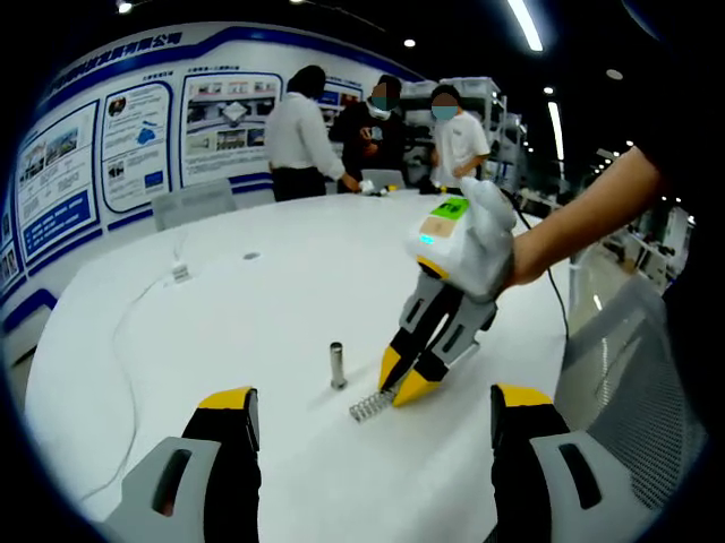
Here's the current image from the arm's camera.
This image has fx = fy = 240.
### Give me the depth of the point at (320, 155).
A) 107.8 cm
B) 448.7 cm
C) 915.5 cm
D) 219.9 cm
A

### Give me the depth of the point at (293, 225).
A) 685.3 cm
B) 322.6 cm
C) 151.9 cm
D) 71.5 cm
D

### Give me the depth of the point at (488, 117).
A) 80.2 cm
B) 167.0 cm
B

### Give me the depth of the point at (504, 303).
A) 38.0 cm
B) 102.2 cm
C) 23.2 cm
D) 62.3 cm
A

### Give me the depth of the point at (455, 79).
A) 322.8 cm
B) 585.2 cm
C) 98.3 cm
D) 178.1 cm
D

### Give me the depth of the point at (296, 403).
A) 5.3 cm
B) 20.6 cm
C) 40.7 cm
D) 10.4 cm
B

